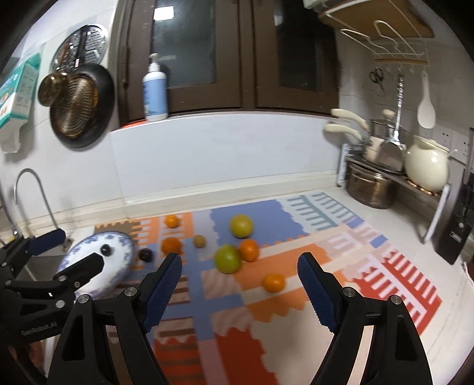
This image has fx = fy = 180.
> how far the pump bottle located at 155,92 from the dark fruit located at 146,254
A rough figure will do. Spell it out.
Thirty-seven centimetres.
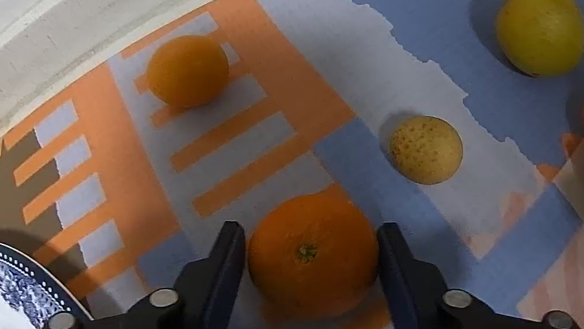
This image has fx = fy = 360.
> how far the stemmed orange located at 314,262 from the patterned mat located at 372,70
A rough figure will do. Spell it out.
Ten centimetres.
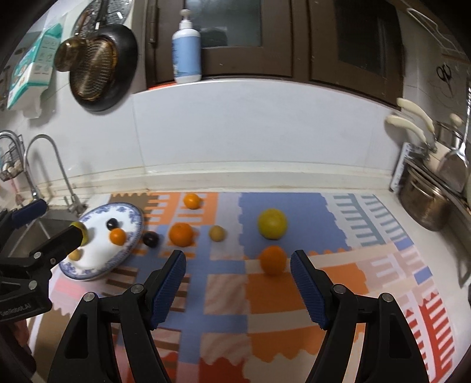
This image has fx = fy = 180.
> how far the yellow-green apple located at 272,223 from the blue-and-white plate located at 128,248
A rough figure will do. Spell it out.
Twenty-four centimetres.
